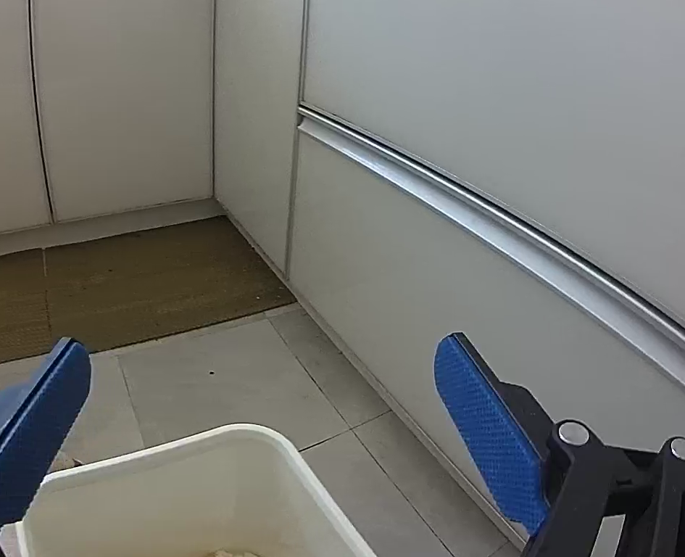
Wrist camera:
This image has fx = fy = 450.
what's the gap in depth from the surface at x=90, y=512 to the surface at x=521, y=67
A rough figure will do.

4 centimeters

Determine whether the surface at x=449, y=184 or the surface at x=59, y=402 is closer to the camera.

the surface at x=59, y=402

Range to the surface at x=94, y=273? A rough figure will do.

86 centimeters

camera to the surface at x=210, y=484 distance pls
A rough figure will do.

35 centimeters

